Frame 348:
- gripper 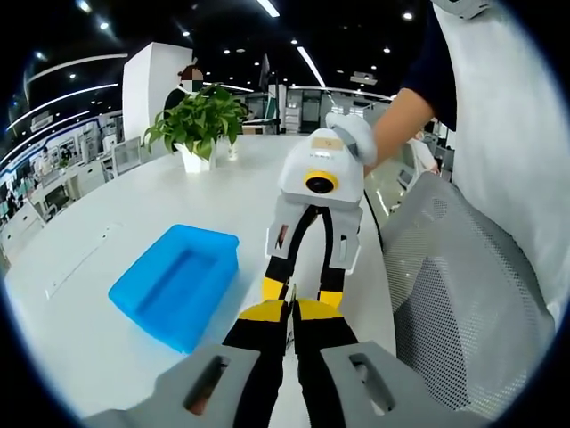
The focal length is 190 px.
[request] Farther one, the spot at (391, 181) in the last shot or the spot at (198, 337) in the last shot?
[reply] The spot at (391, 181) in the last shot
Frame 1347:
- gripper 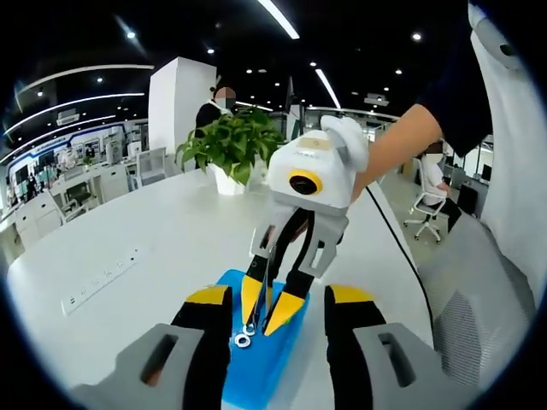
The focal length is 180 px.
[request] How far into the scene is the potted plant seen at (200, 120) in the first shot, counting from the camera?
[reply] 47.8 centimeters
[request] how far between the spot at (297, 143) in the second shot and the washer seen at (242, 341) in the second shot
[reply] 23.4 centimeters
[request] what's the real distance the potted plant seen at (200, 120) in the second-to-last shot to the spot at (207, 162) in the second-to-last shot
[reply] 20.6 centimeters
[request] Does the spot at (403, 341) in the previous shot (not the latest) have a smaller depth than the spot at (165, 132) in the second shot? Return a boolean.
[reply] True
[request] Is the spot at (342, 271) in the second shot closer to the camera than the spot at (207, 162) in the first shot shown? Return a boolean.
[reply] True
